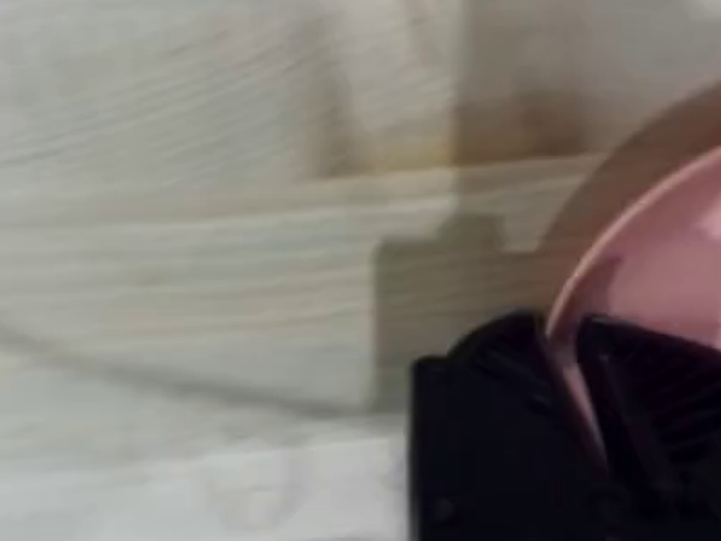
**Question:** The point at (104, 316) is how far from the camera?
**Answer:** Its depth is about 20 centimeters.

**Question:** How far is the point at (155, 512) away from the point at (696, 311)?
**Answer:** approx 19 centimeters

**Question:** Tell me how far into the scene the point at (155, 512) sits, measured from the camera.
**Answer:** The point at (155, 512) sits about 23 centimeters away.

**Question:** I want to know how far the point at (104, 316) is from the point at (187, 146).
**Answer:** It's about 6 centimeters.

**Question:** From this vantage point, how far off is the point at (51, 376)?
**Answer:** Looks like 21 centimeters.

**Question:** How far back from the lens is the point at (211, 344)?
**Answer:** About 21 centimeters.

